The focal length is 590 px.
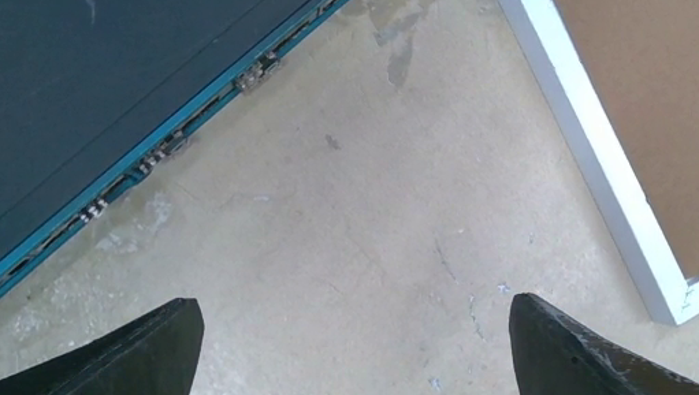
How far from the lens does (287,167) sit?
35.1 centimetres

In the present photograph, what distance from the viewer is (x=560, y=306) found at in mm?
361

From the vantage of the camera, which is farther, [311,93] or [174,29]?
[311,93]

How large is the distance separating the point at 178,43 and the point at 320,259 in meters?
0.141

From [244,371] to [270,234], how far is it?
79 mm

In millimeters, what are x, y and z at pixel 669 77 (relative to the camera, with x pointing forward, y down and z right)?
(339, -72, 191)

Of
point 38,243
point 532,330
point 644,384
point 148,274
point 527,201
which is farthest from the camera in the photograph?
point 527,201

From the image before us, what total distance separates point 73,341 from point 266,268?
0.365 feet

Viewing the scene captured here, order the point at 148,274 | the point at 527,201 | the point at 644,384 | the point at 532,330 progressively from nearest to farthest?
the point at 644,384 < the point at 532,330 < the point at 148,274 < the point at 527,201

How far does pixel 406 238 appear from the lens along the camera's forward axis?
1.163 ft

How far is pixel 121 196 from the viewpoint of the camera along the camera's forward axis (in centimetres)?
34.0

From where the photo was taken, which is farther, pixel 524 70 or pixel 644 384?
pixel 524 70

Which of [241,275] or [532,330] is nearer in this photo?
[532,330]

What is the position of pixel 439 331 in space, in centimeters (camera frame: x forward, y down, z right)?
(35.1, 8.1, 5.5)

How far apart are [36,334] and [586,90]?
345 millimetres

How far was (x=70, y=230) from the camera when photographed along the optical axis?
0.324m

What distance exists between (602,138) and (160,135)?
0.253 m

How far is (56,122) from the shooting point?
0.299 m

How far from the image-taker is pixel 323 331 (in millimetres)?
344

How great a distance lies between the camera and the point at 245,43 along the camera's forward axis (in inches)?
12.28

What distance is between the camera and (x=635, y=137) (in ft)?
1.156

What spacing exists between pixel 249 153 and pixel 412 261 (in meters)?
0.116

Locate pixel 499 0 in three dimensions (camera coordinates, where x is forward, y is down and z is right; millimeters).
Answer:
(374, -126, 97)
